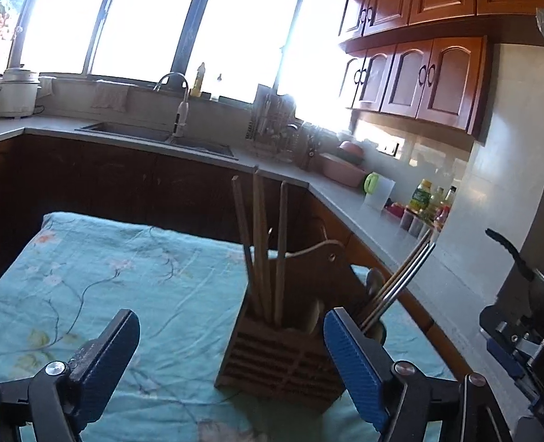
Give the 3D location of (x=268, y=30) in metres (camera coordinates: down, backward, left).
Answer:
(-1.322, -1.653, -0.028)

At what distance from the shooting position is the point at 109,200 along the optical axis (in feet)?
3.759

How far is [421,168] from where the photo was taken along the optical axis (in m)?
1.336

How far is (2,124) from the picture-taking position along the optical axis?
842 millimetres

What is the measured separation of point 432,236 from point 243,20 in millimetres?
1735

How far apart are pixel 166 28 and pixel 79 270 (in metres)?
1.826

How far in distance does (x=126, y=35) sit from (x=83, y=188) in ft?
3.862

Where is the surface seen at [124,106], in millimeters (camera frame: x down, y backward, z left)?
(-709, -1444, 860)

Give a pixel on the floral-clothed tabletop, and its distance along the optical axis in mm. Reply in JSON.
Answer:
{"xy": [114, 274], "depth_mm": 384}

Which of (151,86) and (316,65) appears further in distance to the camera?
(316,65)

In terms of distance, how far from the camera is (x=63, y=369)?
2.25 inches

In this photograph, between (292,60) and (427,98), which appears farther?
(292,60)

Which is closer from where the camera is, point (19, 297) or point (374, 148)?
point (19, 297)

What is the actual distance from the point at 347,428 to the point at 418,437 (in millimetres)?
300

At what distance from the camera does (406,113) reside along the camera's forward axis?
1.110 metres

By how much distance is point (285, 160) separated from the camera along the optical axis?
66.02 inches

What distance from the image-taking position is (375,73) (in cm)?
137.3

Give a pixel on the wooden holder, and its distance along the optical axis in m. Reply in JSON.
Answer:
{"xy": [279, 358], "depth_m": 0.254}

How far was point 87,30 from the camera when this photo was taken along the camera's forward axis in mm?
1306
